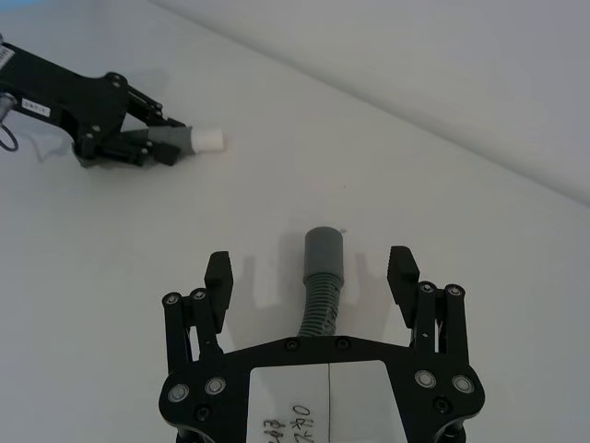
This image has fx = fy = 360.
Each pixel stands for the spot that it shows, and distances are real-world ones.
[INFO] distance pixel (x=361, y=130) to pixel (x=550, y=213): 21.0 centimeters
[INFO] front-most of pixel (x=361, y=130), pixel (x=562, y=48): pixel (x=562, y=48)
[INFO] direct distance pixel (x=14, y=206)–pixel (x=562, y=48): 52.1 centimeters
